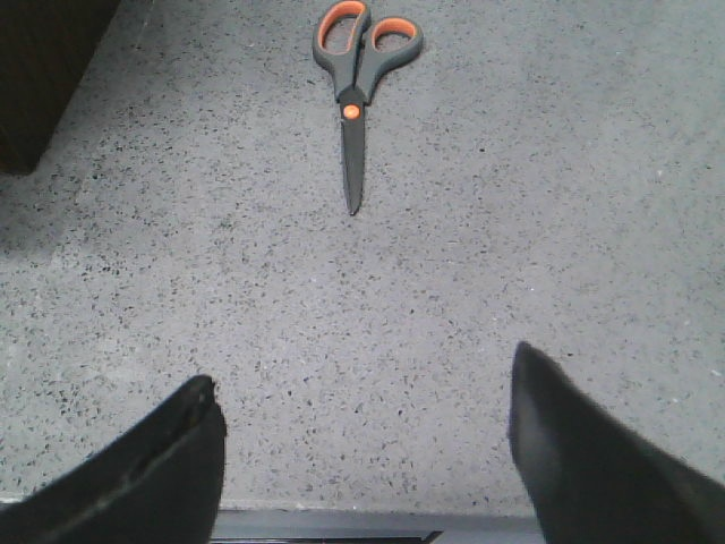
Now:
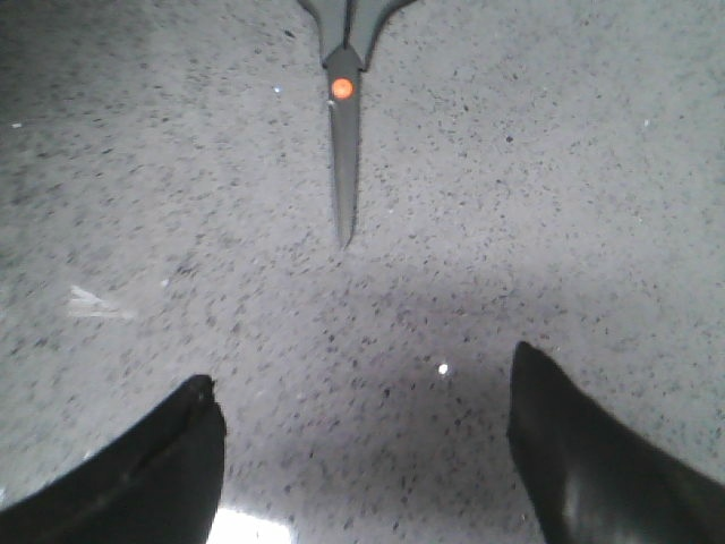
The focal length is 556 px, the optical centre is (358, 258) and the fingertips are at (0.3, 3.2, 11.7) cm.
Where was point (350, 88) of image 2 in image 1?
[357, 111]
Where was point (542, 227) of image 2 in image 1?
[512, 206]
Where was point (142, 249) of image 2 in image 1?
[192, 211]
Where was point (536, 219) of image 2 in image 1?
[507, 201]
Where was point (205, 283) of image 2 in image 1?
[241, 234]
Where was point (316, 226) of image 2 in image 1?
[331, 200]
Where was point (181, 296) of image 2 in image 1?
[222, 242]
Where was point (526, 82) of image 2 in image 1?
[492, 115]
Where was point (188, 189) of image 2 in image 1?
[230, 174]
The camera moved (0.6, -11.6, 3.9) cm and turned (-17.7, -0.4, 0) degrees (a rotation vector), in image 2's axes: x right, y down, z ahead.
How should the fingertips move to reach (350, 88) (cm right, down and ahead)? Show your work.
In image 1: (357, 111)
Lens distortion: small
Without the rotation = (357, 111) rotated by (17.7, 0.4, 0) degrees = (361, -96)
Shift in y = -96 - 88 = -184 px
Pixels from centre = -96 - 258 = -354 px
Depth = (focal length * move down - pixels from centre * move ahead) / shift = (556 * (-11.6) - (-354) * 3.9) / (-184) = (-6449.6 - (-1380.6)) / (-184) = -5069 / (-184) = 27.5 cm
Right of the camera = (x - centre x) * depth / focal length = (350 - 358) * 27.5 / 556 = -0.4 cm
Down from the camera = (y - centre y) * depth / focal length = (88 - 258) * 27.5 / 556 = -8.4 cm
Offset = (right, down, depth) - fingertips = (-0.4, -8.4, 27.5) - (0.3, 3.2, 11.7) = (-0.7, -11.6, 15.8) cm
Is that point where the fingertips would close? no
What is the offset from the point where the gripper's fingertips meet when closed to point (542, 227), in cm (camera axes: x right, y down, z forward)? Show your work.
In image 1: (512, 206)
Lens distortion: small
Without the rotation = (512, 206) rotated by (17.7, 0.4, 0) degrees = (529, 21)
Shift in y = 21 - 227 = -206 px
Pixels from centre = 21 - 258 = -237 px
Depth = (focal length * move down - pixels from centre * move ahead) / shift = (556 * (-11.6) - (-237) * 3.9) / (-206) = (-6449.6 - (-924.3)) / (-206) = -5525.3 / (-206) = 26.8 cm
Right of the camera = (x - centre x) * depth / focal length = (542 - 358) * 26.8 / 556 = 8.9 cm
Down from the camera = (y - centre y) * depth / focal length = (227 - 258) * 26.8 / 556 = -1.5 cm
Offset = (right, down, depth) - fingertips = (8.9, -1.5, 26.8) - (0.3, 3.2, 11.7) = (8.6, -4.7, 15.1) cm
Is that point where the fingertips would close? no
